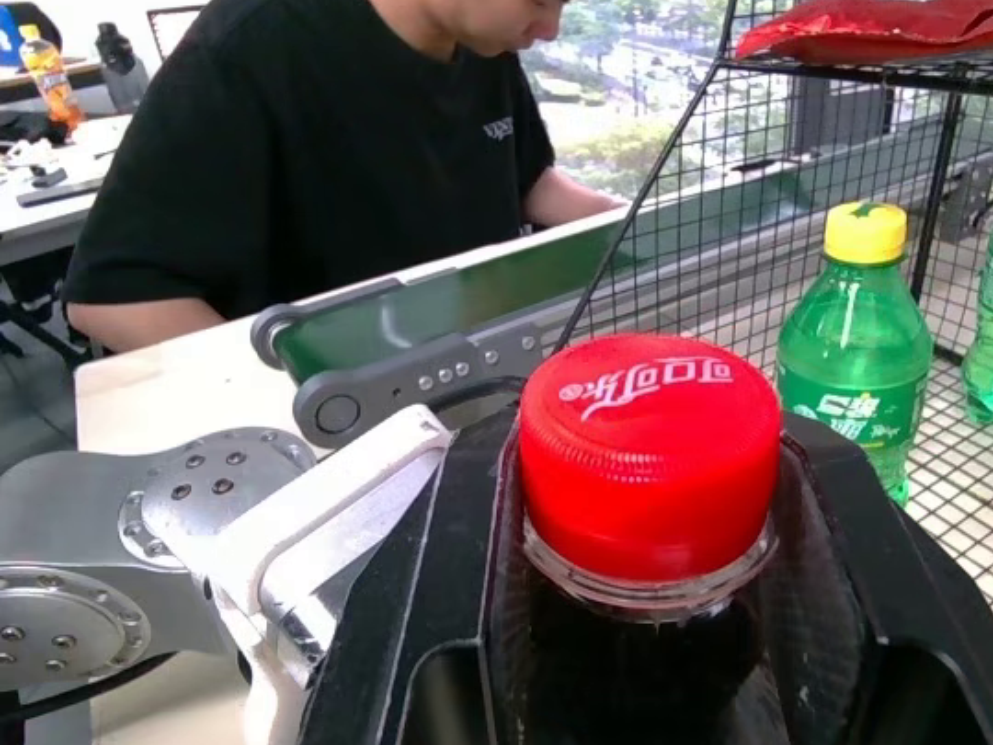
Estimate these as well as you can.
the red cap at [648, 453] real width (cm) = 2.5
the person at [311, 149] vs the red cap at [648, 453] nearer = red cap
